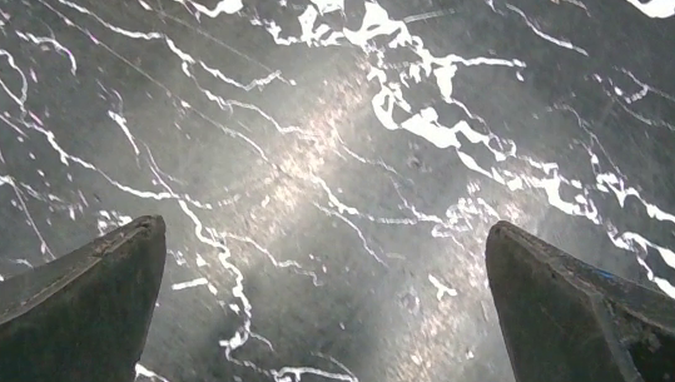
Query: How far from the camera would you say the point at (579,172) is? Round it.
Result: 30 cm
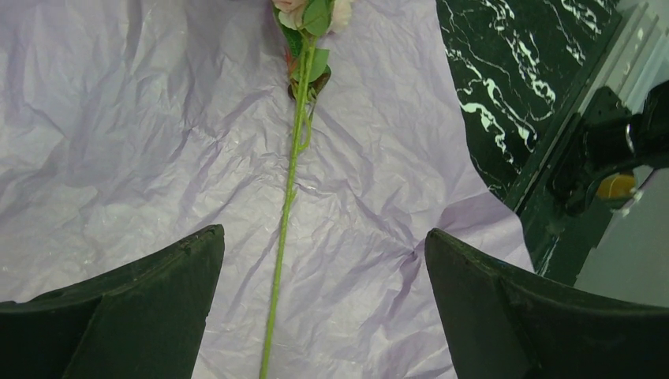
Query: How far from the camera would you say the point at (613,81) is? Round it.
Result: 51 cm
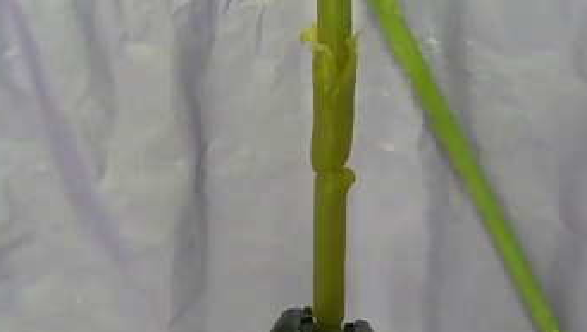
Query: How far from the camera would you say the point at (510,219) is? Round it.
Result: 17 cm
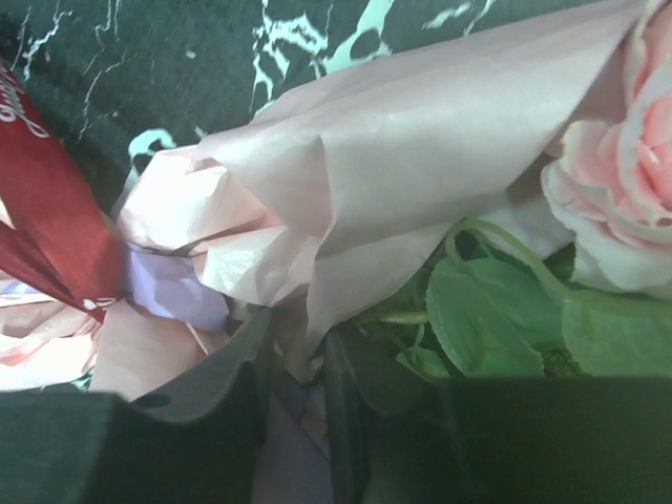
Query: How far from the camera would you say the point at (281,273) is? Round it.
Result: 12 cm
